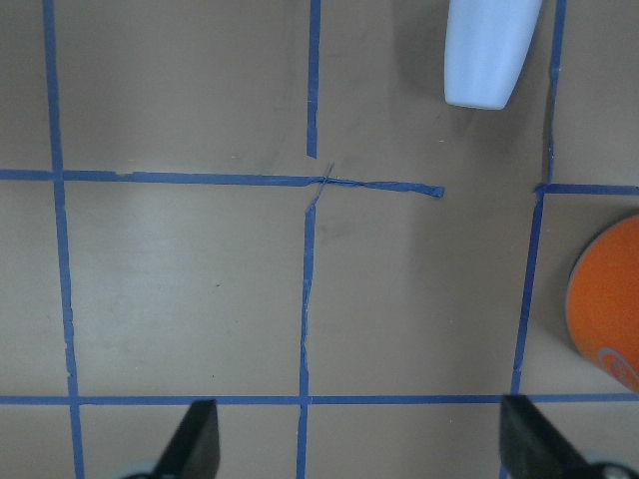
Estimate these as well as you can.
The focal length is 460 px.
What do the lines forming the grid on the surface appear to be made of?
The lines appear to be made of adhesive tape.

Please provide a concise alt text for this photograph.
A wrist-camera view of a flat surface marked with a grid of lines, with a pale tapered object at the top and a rounded object at the right edge.

is the cup at <489, 55> more distant from the lens than point <47, 464>
Write 1 for yes and 0 for no.
0

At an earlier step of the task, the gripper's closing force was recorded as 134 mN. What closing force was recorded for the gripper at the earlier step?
The recorded closing force was 134 mN.

Using depth, how far is point <376, 212> from the cup at <489, 55>?
0.174 metres

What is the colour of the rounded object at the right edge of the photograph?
The rounded object at the right edge is orange.

